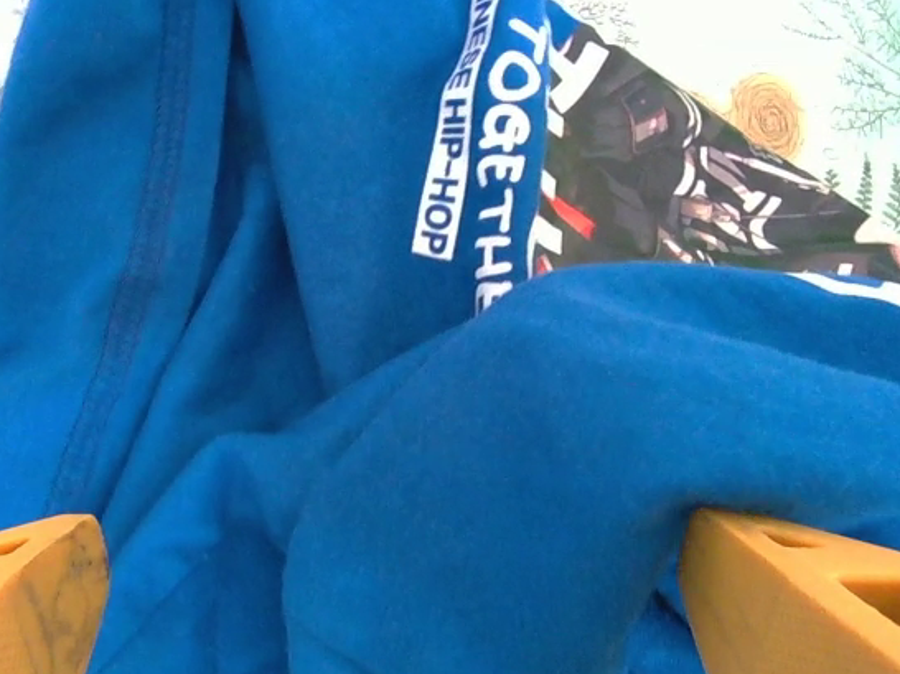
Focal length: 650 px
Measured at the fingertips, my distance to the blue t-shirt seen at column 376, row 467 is 2.6 cm.
